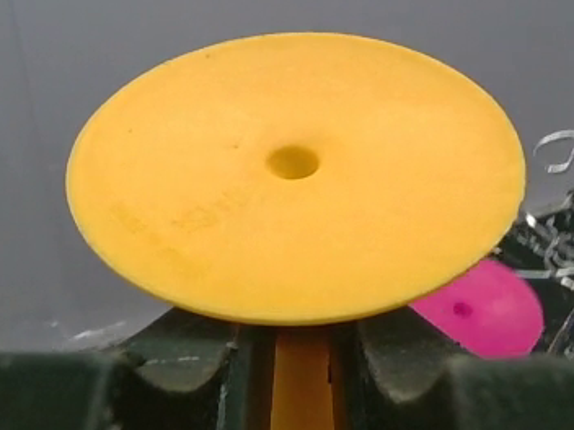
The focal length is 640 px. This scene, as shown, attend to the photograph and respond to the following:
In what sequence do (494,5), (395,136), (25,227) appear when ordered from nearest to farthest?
(395,136), (25,227), (494,5)

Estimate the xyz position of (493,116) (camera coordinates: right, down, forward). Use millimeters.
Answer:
(35, -17, 106)

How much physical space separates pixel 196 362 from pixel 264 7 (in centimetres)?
67.6

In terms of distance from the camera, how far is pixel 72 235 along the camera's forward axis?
75.1cm

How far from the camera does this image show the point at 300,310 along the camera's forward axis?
8.1 centimetres

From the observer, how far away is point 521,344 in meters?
0.296

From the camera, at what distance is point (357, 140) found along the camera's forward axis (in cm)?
10.5

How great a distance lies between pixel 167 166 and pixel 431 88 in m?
0.049

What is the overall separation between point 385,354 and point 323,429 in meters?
0.032

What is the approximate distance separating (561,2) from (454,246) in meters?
0.874

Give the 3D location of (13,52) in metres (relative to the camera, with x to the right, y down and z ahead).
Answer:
(-0.274, -0.163, 0.637)

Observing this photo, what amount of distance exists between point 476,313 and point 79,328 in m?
0.616

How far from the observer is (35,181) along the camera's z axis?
707 millimetres

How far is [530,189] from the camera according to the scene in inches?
38.49

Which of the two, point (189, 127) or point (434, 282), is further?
point (189, 127)

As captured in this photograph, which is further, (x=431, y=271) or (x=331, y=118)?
(x=331, y=118)

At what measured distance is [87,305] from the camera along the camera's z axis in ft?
2.627

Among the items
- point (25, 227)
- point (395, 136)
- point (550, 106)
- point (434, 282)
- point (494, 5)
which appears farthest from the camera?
point (550, 106)

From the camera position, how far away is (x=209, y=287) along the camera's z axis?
0.275 ft

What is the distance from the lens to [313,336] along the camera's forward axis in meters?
0.098

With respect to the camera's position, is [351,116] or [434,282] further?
[351,116]

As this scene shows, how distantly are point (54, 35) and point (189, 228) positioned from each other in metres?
0.622

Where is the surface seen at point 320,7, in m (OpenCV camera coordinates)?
(0.039, -0.241, 0.725)
